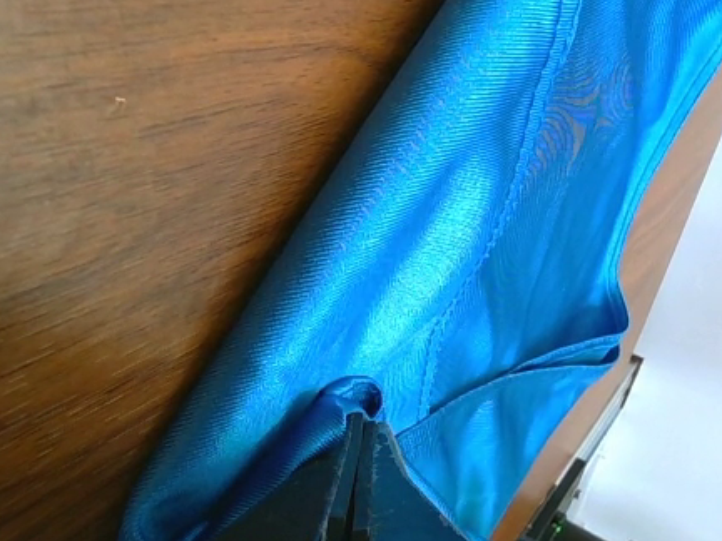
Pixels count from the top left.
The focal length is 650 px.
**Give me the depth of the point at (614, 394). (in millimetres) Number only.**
680

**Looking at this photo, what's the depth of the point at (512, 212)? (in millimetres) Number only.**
181

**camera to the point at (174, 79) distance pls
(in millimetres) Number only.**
78

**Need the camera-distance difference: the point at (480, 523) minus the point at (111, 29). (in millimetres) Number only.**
211

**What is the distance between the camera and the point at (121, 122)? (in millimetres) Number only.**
74

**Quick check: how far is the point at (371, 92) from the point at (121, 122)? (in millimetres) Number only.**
48

